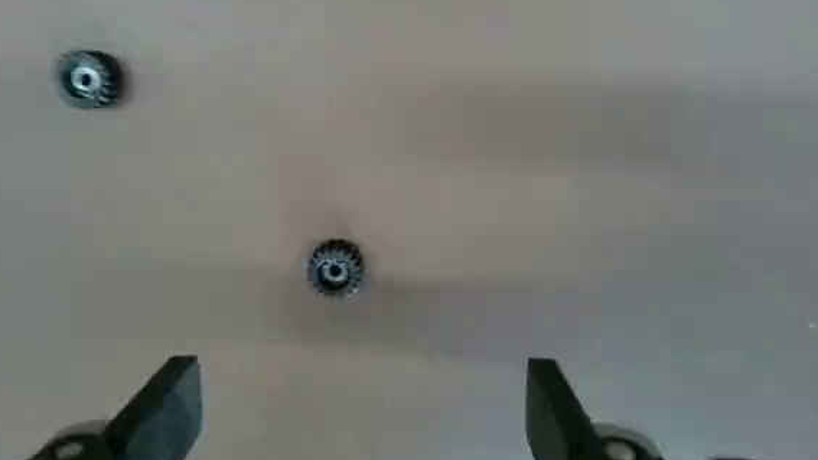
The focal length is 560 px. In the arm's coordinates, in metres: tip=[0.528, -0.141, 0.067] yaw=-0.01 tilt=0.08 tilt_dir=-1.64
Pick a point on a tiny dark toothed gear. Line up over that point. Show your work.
Tiny dark toothed gear: at (338, 264)
Going straight down, the gripper lands at: (379, 275)
Error right in the picture ~ -0.015 m
Error up in the picture ~ 0.008 m
Picture right, in the arm's axes = (cos(yaw), sin(yaw)) = (cos(-0.01), sin(-0.01)) = (1.000, -0.010)
Picture up, in the arm's axes = (-sin(yaw), cos(yaw)) = (0.010, 1.000)
Move = error right * picture right + error up * picture up = -0.015 * (1.000, -0.010) + 0.008 * (0.010, 1.000) = (-0.015, 0.008) m
Target = tip + move = (0.528, -0.141) + (-0.015, 0.008) = (0.513, -0.133) m
Length of the move = sqrt((-0.015)**2 + 0.008**2) = 0.017 m
Lined up to begin with (within 0.02 m)? 0.017 < 0.02, so yes
